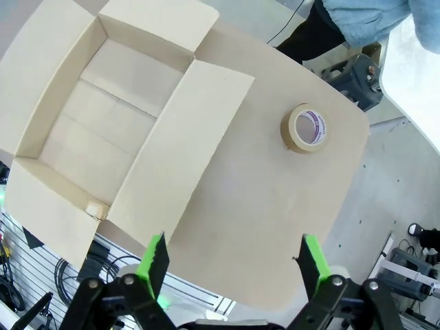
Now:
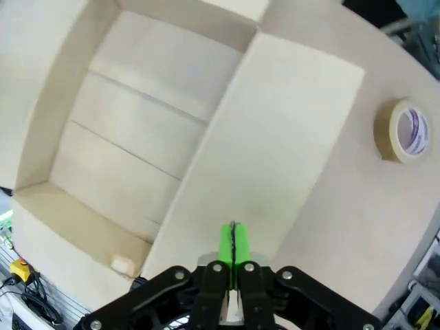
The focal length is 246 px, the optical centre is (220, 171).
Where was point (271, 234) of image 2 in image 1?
[193, 173]
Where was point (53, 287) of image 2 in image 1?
[20, 271]
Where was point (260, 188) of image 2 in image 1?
[187, 147]
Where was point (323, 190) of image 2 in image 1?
[241, 169]
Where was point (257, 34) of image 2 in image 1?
[193, 61]
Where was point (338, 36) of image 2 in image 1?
[256, 63]
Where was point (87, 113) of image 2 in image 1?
[75, 109]
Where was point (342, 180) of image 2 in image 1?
[256, 163]
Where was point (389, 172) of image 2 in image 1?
[295, 159]
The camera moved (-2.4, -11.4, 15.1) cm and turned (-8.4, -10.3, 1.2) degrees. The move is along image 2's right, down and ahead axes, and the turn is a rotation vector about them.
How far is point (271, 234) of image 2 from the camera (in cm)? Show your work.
Match in image 1: (193, 173)
Lens distortion: small
Without the rotation = (193, 173) rotated by (8.4, 10.3, -1.2) degrees = (237, 137)
Parallax in y = 137 − 234 = -97 px
Pixels from centre = 137 − 171 = -34 px
Depth = (focal length × move down − pixels from centre × move ahead) ÷ parallax = (246 × (-11.4) − (-34) × 15.1) ÷ (-97) = (-2804.4 − (-513.4)) ÷ (-97) = -2291 ÷ (-97) = 23.6 cm
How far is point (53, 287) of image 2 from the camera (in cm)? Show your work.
Match in image 1: (20, 271)
Lens distortion: too large to triangulate
Estimated depth ≈ 59.2 cm
